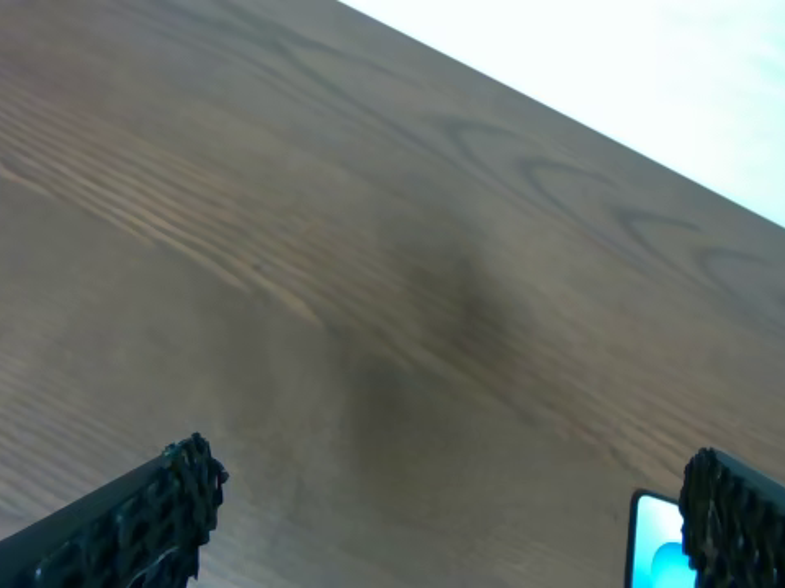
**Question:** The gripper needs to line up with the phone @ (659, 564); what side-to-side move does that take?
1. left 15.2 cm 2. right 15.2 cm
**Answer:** 2.

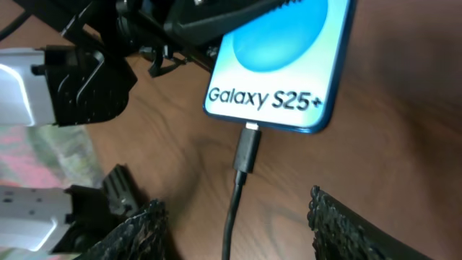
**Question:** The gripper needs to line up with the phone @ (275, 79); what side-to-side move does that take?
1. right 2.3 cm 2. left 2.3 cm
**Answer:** 1.

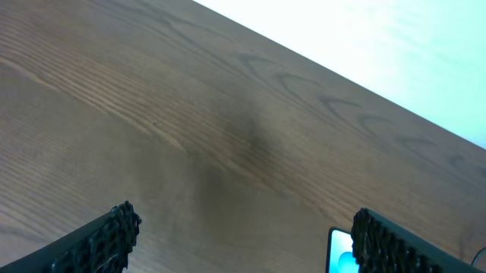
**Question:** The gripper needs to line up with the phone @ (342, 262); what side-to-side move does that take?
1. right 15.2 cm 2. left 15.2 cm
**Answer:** 1.

